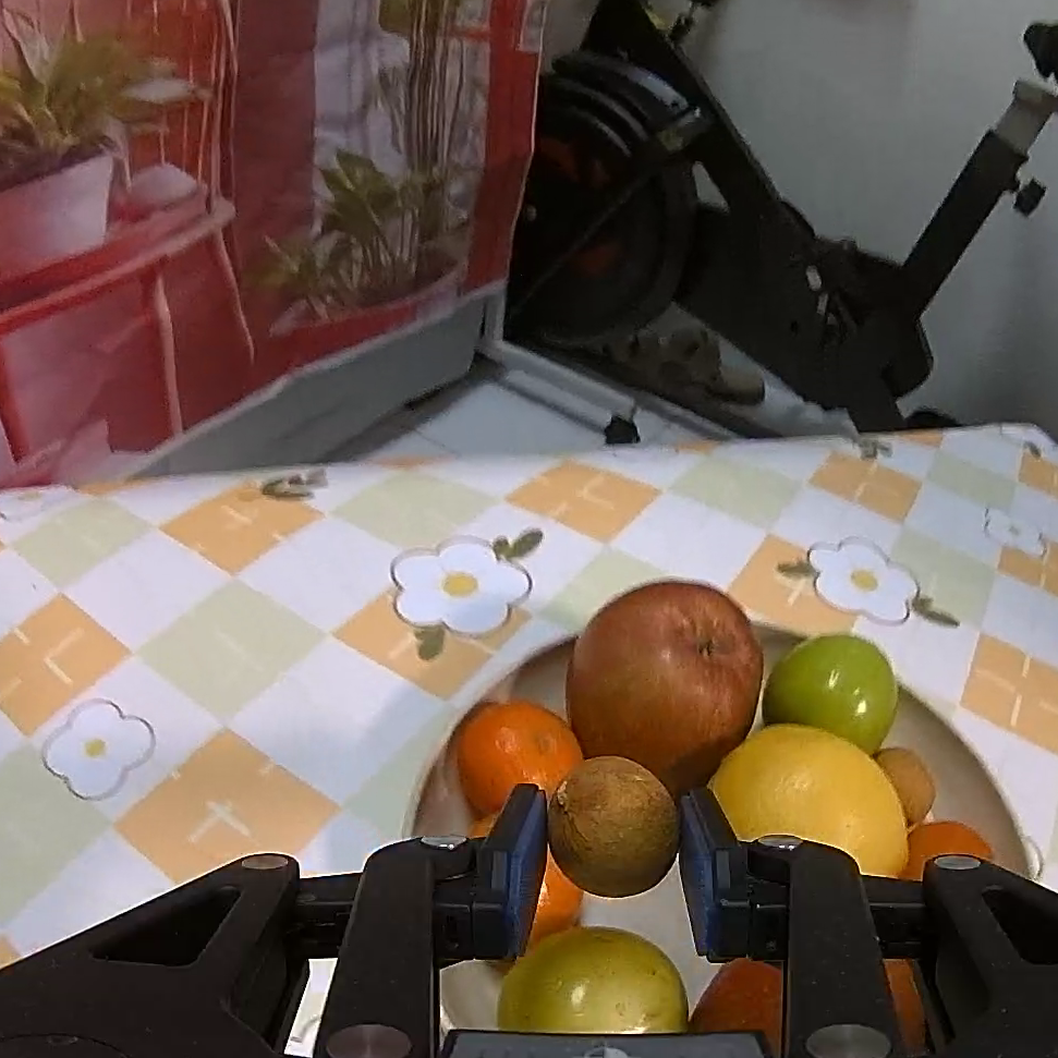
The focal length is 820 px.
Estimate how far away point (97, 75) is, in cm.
48.3
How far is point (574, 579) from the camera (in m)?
0.34
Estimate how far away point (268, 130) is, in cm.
68.8
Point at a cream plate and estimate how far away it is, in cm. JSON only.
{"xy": [977, 766], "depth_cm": 25.7}
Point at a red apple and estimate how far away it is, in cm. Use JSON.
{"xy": [665, 683], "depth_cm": 22.9}
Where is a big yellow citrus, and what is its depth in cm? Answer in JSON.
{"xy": [806, 799], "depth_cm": 20.2}
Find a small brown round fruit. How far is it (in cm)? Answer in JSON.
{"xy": [612, 825], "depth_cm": 14.0}
